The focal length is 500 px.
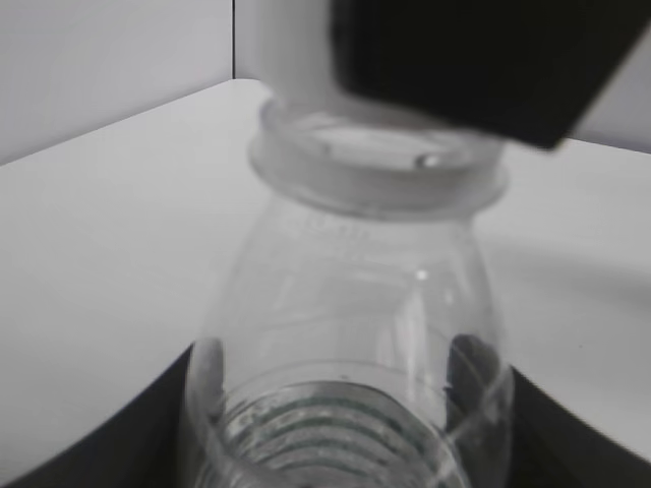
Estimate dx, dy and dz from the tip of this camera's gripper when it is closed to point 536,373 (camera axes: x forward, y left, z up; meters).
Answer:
(0.150, -0.110, -0.043)

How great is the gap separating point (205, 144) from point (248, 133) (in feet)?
0.175

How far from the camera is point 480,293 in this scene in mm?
327

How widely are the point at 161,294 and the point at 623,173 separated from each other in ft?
1.565

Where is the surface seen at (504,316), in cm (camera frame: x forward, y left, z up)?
(30.8, -10.9, -5.5)

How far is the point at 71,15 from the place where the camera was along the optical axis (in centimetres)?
44.5

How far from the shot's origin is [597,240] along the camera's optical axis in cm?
40.0

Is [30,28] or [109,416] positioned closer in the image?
[109,416]

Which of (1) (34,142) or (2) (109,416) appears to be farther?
(1) (34,142)

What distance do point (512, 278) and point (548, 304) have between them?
3.0 centimetres

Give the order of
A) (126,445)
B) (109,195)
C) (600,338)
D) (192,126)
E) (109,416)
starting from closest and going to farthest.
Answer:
(126,445), (109,416), (600,338), (109,195), (192,126)

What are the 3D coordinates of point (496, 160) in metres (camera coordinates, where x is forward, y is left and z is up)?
(0.511, -0.174, 0.068)

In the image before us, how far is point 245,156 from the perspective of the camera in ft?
1.542

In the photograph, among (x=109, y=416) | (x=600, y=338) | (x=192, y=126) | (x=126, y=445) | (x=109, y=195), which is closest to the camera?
(x=126, y=445)

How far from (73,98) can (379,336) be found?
14.62 inches

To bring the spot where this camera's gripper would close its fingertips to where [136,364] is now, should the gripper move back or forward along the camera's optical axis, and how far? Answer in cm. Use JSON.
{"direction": "forward", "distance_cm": 12.7}

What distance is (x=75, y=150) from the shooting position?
1.438 feet

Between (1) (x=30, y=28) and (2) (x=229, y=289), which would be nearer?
(2) (x=229, y=289)

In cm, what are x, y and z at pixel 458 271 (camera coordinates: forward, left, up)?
(34.7, -9.2, -3.1)

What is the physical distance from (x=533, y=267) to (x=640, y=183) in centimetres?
23.7

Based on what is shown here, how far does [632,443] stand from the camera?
9.35 inches

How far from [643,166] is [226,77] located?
516mm

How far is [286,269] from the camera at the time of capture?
326 mm

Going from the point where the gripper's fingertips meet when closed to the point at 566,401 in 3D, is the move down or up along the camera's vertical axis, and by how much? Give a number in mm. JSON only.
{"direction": "down", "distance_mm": 53}

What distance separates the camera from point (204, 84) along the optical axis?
646 mm

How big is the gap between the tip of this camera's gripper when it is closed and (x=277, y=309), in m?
0.176

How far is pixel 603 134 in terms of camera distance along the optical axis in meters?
0.594
